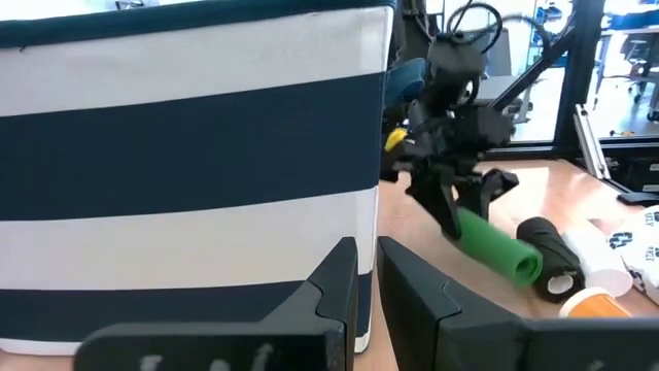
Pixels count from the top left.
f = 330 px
Query: Find which of the green roll at pixel <507, 254> and the black roll at pixel <559, 282> is closer to the robot's fingertips.
Result: The green roll is the nearer one.
